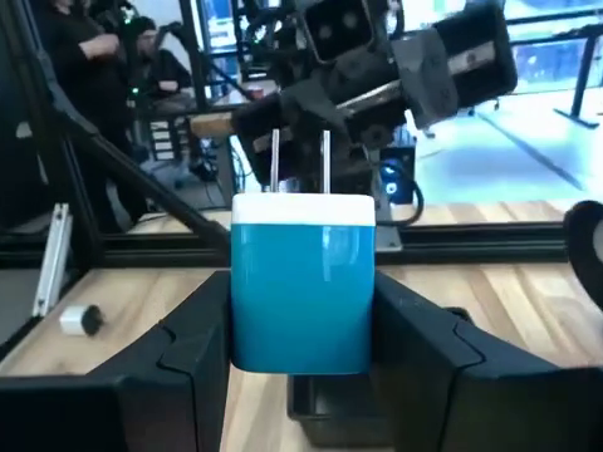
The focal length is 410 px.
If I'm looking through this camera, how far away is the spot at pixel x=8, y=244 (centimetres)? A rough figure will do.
Close to 64 centimetres.
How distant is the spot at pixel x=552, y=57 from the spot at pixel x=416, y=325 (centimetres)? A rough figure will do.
Around 456 centimetres.
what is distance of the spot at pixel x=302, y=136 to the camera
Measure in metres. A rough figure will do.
0.28 metres from the camera.
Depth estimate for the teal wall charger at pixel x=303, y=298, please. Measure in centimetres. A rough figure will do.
It's about 9 centimetres away.
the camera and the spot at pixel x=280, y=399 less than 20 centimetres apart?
no
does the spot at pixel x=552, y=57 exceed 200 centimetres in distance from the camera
yes
